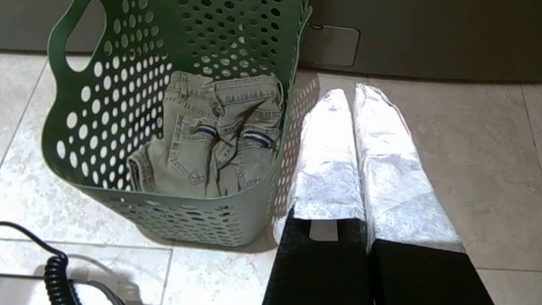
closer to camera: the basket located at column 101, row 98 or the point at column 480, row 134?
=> The basket located at column 101, row 98 is closer.
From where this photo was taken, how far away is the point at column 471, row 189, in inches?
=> Roughly 30.6 in from the viewpoint.
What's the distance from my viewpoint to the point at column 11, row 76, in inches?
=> That's 35.8 in.
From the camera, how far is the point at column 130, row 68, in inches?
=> I'd estimate 26.3 in.
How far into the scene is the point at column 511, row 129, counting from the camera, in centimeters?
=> About 82.8 cm from the camera.
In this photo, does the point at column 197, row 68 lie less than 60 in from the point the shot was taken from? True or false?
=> True.
